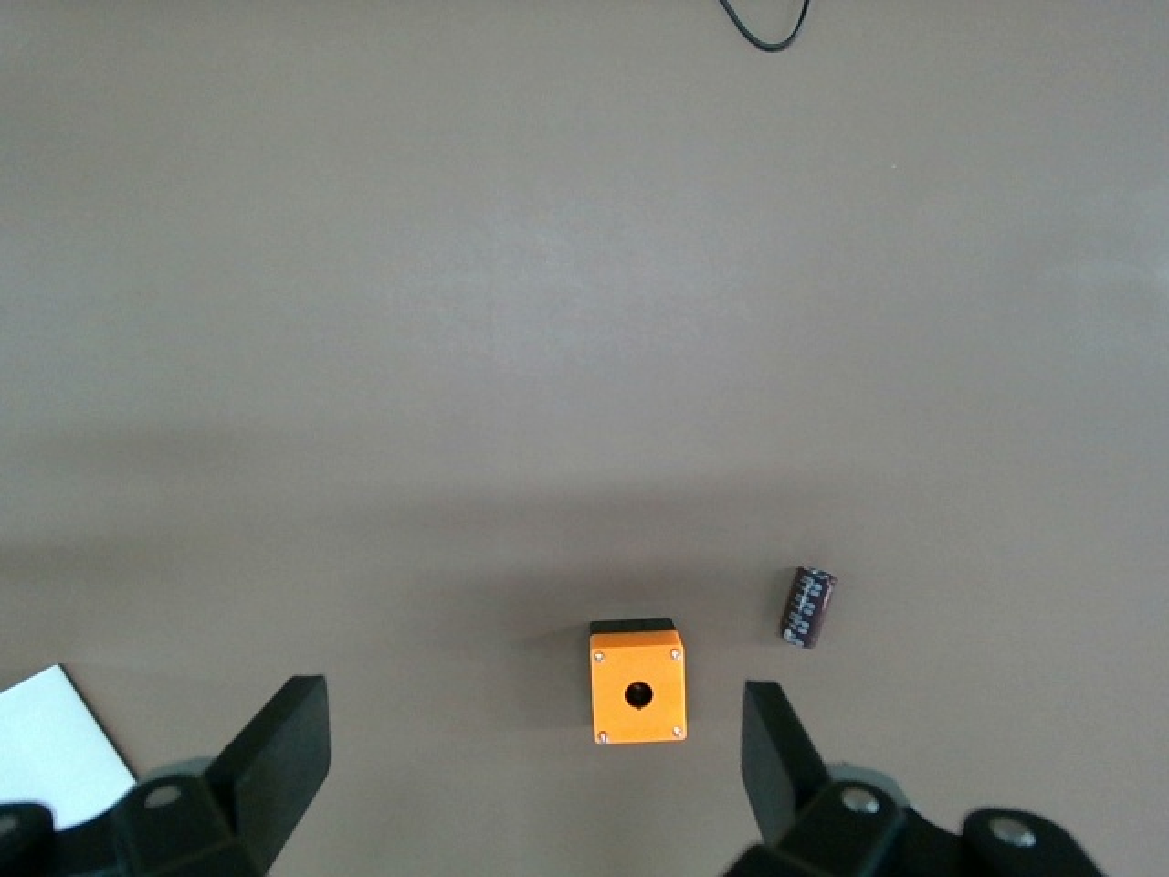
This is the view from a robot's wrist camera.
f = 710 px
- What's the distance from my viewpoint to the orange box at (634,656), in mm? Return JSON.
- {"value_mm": 547}
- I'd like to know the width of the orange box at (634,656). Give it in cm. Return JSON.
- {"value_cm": 7.1}
